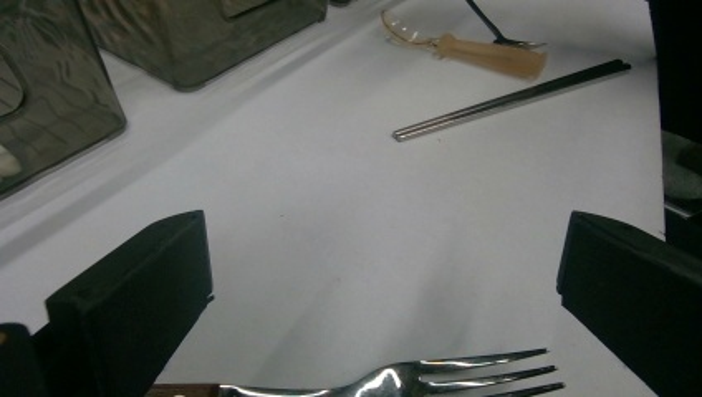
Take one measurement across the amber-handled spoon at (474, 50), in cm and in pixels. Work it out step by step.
Physical size ≈ 12.6 cm
Endpoints: (384, 25), (542, 69)
Size in the image = √((542 - 384)² + (69 - 25)²) = 164 px
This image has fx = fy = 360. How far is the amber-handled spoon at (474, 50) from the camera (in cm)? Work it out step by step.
Distance = focal length × physical size / size in the image = 360 × 12.6 / 164 = 27.7 cm
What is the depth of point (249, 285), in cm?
13.6
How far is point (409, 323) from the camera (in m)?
0.13
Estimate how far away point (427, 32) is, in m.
0.30
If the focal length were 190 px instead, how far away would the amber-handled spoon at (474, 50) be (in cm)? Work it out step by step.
Distance = focal length × physical size / size in the image = 190 × 12.6 / 164 = 14.6 cm
